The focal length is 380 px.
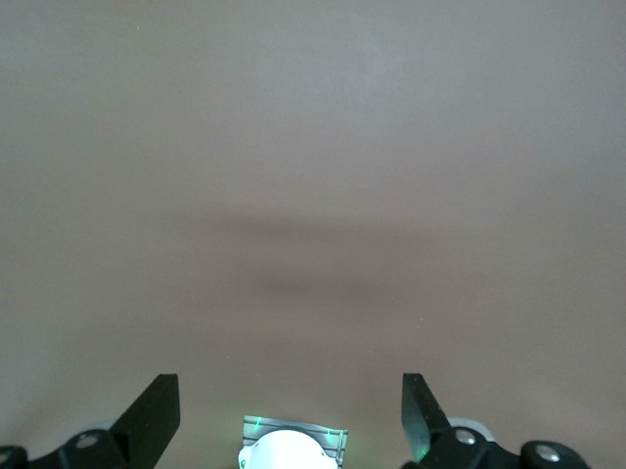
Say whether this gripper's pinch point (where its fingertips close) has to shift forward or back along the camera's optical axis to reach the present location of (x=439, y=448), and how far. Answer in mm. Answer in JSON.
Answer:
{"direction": "back", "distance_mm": 63}

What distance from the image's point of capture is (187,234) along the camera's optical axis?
1.987ft

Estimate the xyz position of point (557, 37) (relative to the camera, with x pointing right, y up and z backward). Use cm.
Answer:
(32.2, 26.9, -50.2)

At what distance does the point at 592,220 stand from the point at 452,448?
60.6cm

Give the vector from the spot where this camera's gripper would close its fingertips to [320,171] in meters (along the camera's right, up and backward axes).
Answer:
(0.017, 0.163, -0.402)

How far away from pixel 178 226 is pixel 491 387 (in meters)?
0.59

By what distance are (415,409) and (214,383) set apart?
24.64 inches

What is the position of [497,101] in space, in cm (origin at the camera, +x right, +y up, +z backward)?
(25.4, 19.3, -52.7)

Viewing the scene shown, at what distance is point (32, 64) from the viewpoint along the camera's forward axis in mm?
545

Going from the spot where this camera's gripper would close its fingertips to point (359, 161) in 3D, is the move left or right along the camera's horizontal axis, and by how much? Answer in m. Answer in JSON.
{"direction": "right", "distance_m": 0.074}

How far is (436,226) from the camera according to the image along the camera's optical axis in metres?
0.58

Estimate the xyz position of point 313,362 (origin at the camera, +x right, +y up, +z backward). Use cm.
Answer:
(-0.4, -21.6, -65.7)

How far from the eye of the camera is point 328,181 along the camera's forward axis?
1.870 ft

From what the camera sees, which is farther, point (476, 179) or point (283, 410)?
point (283, 410)

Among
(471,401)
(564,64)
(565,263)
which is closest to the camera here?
(564,64)

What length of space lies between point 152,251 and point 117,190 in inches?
4.32

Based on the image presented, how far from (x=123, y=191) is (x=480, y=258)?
22.39 inches

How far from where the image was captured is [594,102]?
52.1 cm

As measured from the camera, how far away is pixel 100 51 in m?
0.54

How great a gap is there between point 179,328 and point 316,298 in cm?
24.5

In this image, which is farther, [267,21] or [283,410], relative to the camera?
[283,410]

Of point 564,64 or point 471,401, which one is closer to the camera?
point 564,64

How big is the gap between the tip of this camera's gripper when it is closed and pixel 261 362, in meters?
0.53

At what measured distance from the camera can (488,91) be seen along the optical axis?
524mm

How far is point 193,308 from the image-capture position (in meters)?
0.64

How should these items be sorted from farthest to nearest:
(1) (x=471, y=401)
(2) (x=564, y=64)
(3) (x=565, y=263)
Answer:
(1) (x=471, y=401)
(3) (x=565, y=263)
(2) (x=564, y=64)

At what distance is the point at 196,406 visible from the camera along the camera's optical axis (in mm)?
696
